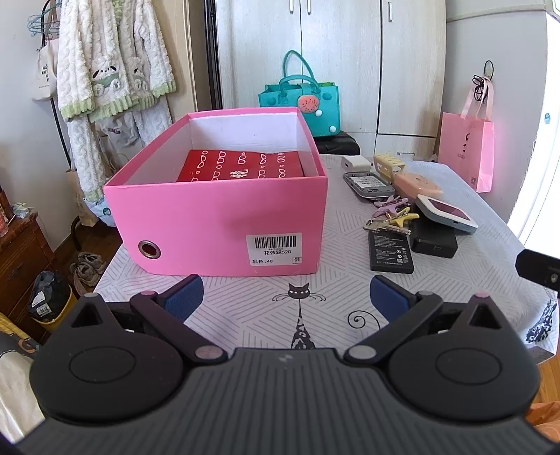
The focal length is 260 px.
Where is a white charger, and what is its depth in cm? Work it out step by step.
Location: (355, 163)
Edge pixels: (340, 164), (371, 163)
Apparent span = sqrt((371 - 340)**2 + (164 - 163)**2) = 31 px
Real span ~ 5.7 cm
Distance from the camera = focal length * real span / apparent span = 260 * 5.7 / 31 = 47.8 cm
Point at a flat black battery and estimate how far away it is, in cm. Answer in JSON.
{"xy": [390, 251], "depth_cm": 27.7}
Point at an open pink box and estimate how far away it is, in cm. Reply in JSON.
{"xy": [217, 214], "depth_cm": 21.5}
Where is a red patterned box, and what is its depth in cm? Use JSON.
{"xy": [242, 166], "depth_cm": 43.3}
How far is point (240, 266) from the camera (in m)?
0.252
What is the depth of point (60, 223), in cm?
112.5
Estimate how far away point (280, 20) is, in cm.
86.4
